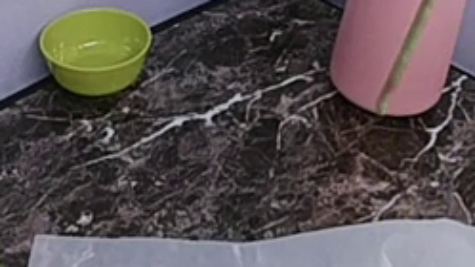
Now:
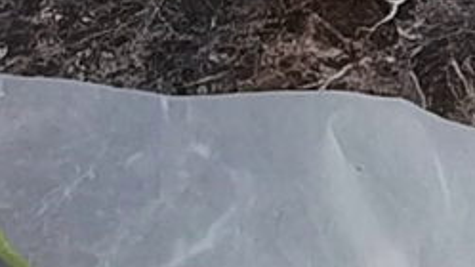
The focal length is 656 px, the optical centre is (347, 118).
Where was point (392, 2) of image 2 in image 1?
[430, 131]
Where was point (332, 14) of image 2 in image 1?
[377, 150]
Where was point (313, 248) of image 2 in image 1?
out of view
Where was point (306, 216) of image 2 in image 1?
out of view
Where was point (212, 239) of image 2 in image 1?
out of view
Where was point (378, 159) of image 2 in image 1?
out of view
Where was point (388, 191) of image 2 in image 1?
out of view
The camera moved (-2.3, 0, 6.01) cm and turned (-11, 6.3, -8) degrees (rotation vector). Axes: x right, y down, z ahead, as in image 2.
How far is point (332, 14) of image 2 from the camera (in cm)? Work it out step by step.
Match in image 1: (377, 150)
Lens distortion: small
With the camera's turn undone = (377, 150) rotated by (11, -6.3, 8) degrees = (309, 22)
Parallax in x = 309 - 332 = -23 px
Pixels from centre = 309 - 347 = -38 px
Depth = (focal length * move right - pixels from centre * move ahead) / parallax = (656 * (-2.3) - (-38) * 6.01) / (-23) = (-1508.8 - (-228.38)) / (-23) = -1280.42 / (-23) = 55.7 cm
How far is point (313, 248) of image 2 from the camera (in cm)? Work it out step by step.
Match in image 1: out of view, so can't triangulate
Depth ~ 40.6 cm
